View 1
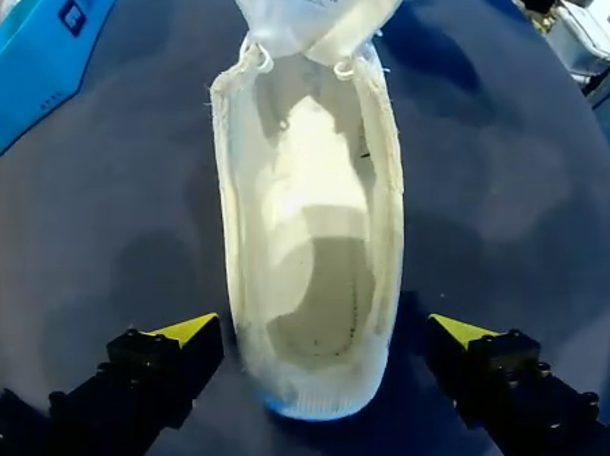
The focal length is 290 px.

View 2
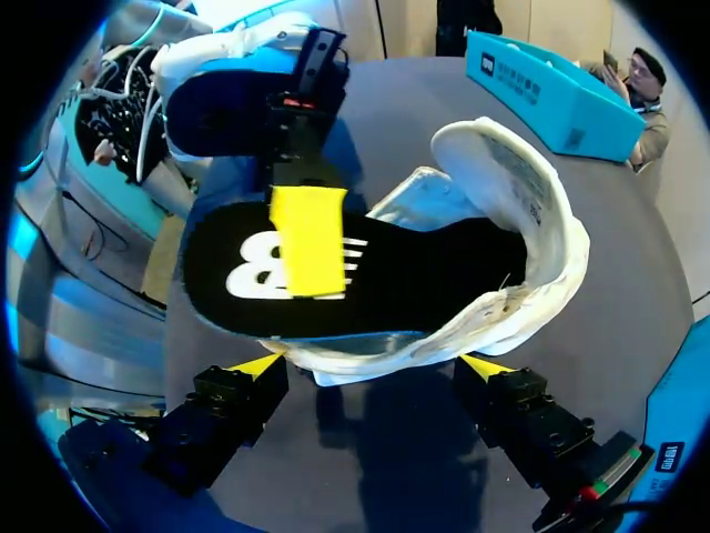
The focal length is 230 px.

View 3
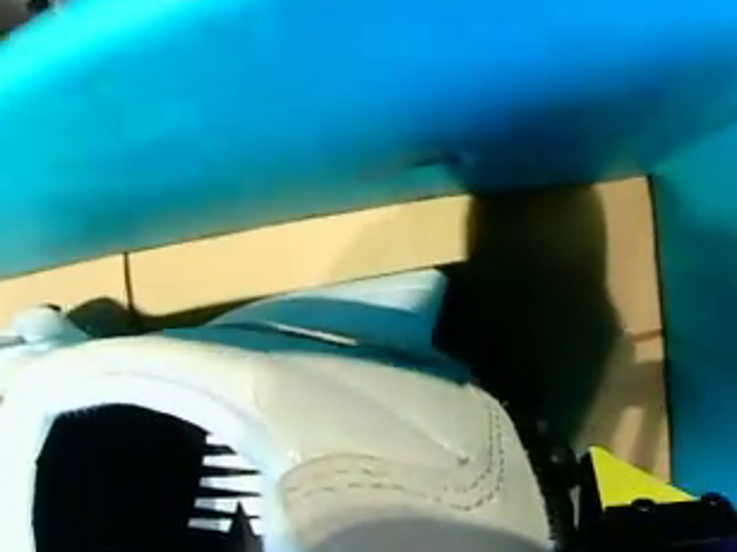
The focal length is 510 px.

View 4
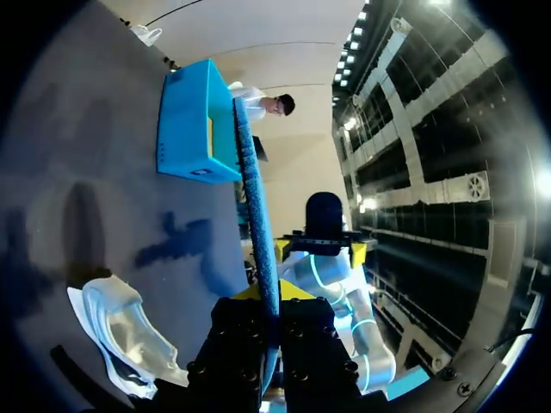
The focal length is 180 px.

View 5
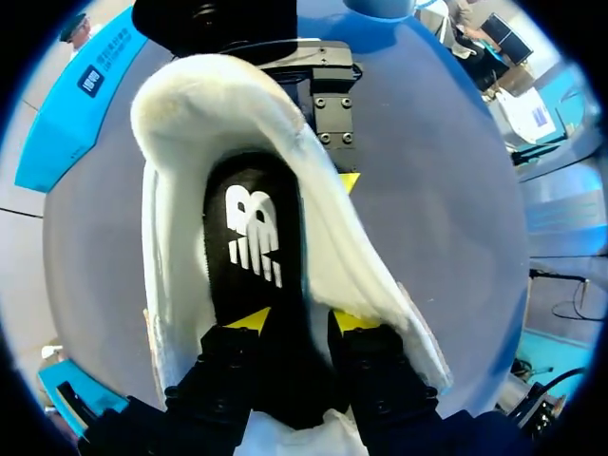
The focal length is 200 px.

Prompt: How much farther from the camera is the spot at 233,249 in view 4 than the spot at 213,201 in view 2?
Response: 56.2 cm.

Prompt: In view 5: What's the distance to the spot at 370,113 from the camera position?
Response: About 16.3 cm.

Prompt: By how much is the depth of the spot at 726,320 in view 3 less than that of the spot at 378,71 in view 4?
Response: 316.1 cm.

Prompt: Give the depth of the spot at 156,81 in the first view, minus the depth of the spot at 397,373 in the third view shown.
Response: 15.8 cm.

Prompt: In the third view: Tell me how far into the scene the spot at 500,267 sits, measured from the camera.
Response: About 16.8 cm.

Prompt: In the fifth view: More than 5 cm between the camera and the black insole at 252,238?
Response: Yes.

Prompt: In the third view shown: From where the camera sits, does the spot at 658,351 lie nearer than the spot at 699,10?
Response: No.

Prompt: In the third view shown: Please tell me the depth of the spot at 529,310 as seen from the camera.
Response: About 16.6 cm.

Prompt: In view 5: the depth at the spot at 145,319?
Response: About 14.2 cm.

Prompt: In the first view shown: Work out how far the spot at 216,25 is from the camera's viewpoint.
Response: About 25.4 cm.

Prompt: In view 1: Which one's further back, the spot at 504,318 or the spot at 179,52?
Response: The spot at 179,52.

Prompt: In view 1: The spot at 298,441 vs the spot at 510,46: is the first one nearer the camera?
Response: Yes.

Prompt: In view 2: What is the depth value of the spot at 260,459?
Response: About 15.9 cm.

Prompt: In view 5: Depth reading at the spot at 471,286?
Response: About 15.0 cm.

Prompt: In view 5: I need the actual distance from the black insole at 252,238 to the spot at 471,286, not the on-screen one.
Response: About 21.7 cm.

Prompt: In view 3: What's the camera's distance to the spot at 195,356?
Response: About 8.9 cm.

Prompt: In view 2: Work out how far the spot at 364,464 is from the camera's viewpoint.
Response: About 15.2 cm.

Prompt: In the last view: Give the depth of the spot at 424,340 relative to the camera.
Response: About 6.8 cm.

